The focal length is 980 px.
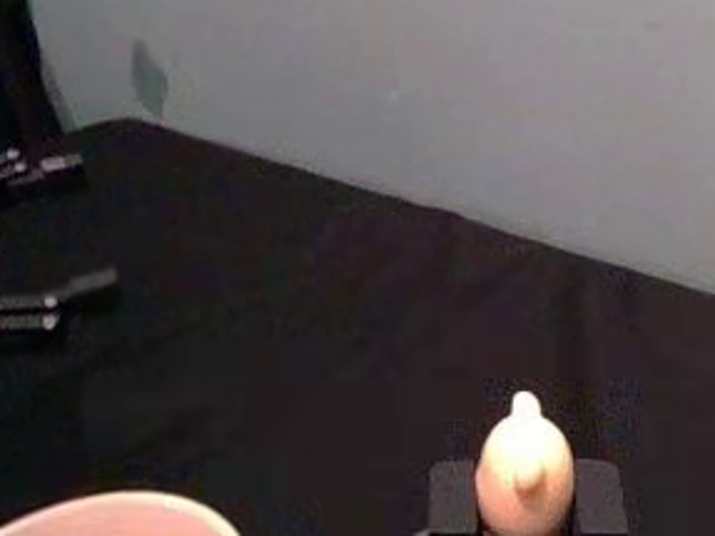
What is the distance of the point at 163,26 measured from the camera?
2.666 feet

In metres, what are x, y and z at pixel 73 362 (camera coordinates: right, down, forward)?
(-0.159, 0.052, 0.586)

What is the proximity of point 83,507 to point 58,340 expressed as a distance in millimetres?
77

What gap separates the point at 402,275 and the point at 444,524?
0.433 metres

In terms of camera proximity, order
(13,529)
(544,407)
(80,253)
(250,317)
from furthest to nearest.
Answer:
1. (80,253)
2. (250,317)
3. (544,407)
4. (13,529)

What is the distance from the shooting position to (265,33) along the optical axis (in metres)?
0.703

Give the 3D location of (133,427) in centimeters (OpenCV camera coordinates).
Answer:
(-11.0, 7.9, 51.7)

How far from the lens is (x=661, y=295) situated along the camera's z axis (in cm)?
49.9

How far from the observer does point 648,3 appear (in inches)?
17.44

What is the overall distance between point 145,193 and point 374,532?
43.8 centimetres

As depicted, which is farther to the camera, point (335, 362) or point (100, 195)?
point (100, 195)

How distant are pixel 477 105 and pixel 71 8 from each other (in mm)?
512

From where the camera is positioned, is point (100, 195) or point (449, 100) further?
point (100, 195)

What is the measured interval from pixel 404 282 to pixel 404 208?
0.309ft

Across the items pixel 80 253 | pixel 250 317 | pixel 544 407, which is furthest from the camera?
pixel 80 253

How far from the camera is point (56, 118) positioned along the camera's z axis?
106.8cm

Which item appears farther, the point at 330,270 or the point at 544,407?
the point at 330,270

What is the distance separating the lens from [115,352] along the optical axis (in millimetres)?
586

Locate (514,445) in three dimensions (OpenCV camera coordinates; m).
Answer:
(0.024, 0.027, 0.149)

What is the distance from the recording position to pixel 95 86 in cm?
97.3

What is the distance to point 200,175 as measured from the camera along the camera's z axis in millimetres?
781

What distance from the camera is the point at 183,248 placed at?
68.3cm

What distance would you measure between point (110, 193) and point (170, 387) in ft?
0.983
